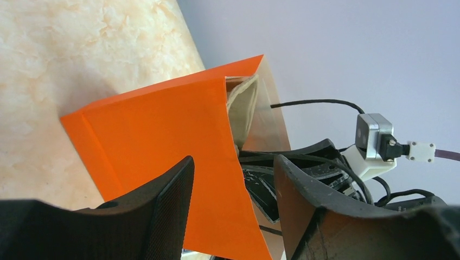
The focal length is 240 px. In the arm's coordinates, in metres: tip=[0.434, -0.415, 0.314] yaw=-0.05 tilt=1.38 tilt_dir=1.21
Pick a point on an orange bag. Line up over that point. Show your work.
Orange bag: pixel (160, 123)
Where the gripper would land: (41, 184)
Offset right in the picture ≈ 0.024 m
Offset up in the picture ≈ 0.054 m
Picture right, in the arm's axes = (cos(yaw), sin(yaw)) = (cos(-0.05), sin(-0.05)) = (0.999, -0.050)
Picture up, in the arm's axes = (-sin(yaw), cos(yaw)) = (0.050, 0.999)
Move = offset right * picture right + offset up * picture up = 0.024 * (0.999, -0.050) + 0.054 * (0.050, 0.999) = (0.027, 0.053) m
Target = tip + move = (0.434, -0.415) + (0.027, 0.053) = (0.461, -0.362) m
Distance to move = sqrt(0.027^2 + 0.053^2) = 0.059 m
Lined up to begin with (within 0.02 m)? 0.059 >= 0.02, so no
